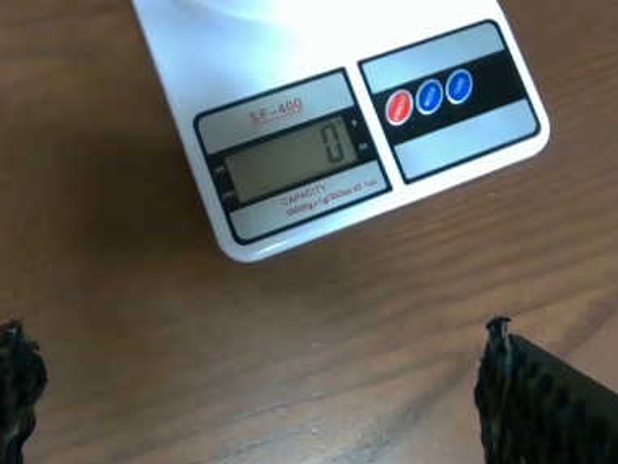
1. Is the gap between the fingertips and the scale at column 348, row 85 smaller than 70 mm? Return JSON.
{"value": false}
2. Estimate the left/right move needed to align the gripper with the round blue button at column 461, row 80. Give it in millimeters. Return JSON. Use signs: + is right.
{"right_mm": 85}
3. What distance along the pointing axis separates the jaws from the round blue button at column 461, row 80, in millimeters? Return JSON.
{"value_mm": 151}
